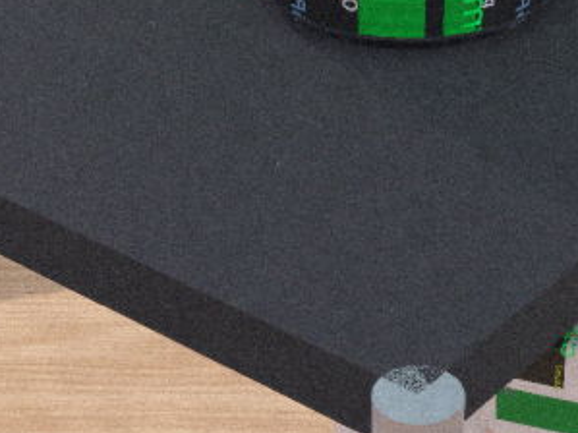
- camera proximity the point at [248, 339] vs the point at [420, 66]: the point at [248, 339]
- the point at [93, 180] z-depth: 38.0 centimeters
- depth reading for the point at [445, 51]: 41.8 centimeters
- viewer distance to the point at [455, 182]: 37.6 centimeters
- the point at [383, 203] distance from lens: 37.0 centimeters
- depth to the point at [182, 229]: 36.6 centimeters
